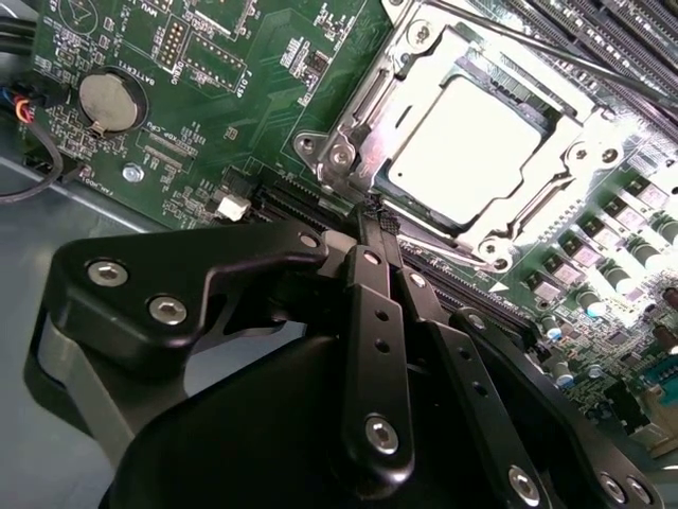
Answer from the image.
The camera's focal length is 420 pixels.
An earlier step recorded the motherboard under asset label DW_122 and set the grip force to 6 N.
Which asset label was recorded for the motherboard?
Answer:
The recorded asset label was DW_122.
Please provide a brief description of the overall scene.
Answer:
A black mechanical hand with several jointed fingers reaches over a computer motherboard. A processor in a metal retention frame, long slots and a round coin battery are visible on the board. A smooth grey surface lies to the left.
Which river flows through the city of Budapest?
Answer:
The Danube
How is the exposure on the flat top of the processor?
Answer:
Overexposed, appearing nearly white
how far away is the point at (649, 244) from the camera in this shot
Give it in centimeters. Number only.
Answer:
16.7
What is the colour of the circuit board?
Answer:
Green
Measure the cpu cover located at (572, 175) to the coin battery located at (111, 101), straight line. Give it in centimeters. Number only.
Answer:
16.4
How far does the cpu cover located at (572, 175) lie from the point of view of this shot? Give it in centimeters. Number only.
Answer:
14.9
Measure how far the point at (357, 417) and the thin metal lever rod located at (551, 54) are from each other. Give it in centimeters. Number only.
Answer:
12.9
